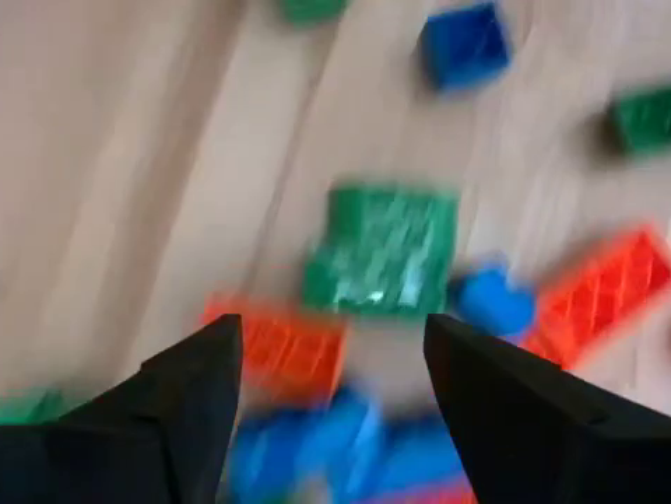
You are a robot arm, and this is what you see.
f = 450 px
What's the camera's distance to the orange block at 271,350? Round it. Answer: 19 cm.
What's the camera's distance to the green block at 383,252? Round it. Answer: 20 cm.
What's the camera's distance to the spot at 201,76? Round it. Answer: 22 cm.
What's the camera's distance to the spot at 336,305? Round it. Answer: 19 cm.
